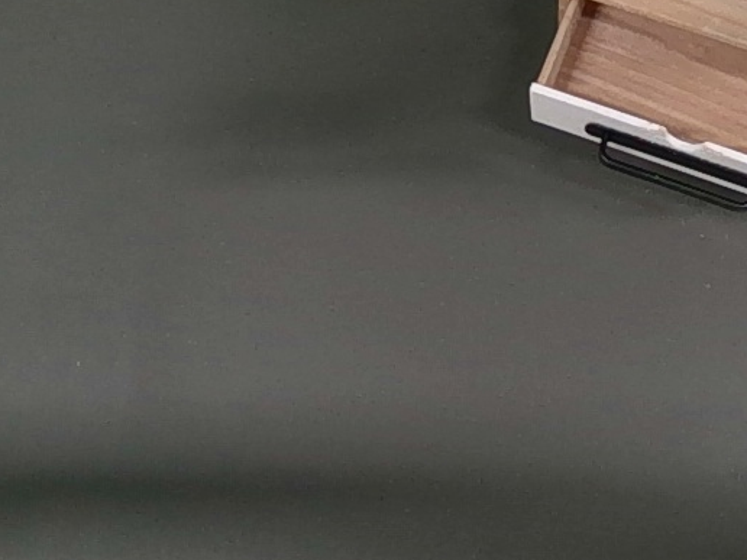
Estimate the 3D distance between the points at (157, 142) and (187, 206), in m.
0.095
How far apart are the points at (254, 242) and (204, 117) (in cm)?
17.6
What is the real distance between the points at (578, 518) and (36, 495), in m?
0.574
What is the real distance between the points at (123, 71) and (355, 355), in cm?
47.3
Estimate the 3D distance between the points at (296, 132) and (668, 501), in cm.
59.9
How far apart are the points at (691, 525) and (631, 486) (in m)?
0.070
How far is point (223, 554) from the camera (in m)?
0.982
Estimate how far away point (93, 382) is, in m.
1.040
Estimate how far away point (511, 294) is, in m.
1.067
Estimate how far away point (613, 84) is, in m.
1.013
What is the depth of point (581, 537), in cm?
97.4
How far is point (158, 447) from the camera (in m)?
1.019
